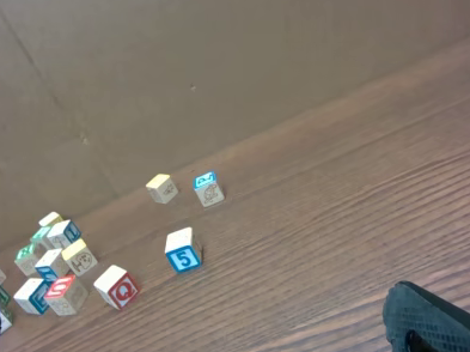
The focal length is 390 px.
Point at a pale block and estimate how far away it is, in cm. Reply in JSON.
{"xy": [78, 255], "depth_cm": 48.7}
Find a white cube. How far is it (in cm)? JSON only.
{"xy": [208, 190], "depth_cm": 49.1}
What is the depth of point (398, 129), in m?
0.457
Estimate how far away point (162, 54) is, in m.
0.569
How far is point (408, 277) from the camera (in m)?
0.287
